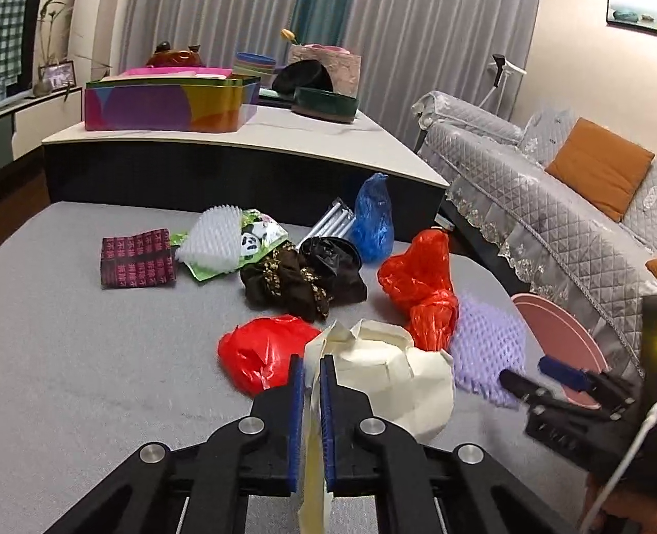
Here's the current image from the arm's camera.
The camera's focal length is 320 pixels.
Quick one: depth of the crumpled cream paper bag? Report lengths in meters. Leave out the unit.
Answer: 0.174
grey cloth-covered table visible? Reply YES or NO.
Answer: YES
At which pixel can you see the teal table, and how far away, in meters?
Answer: not in frame
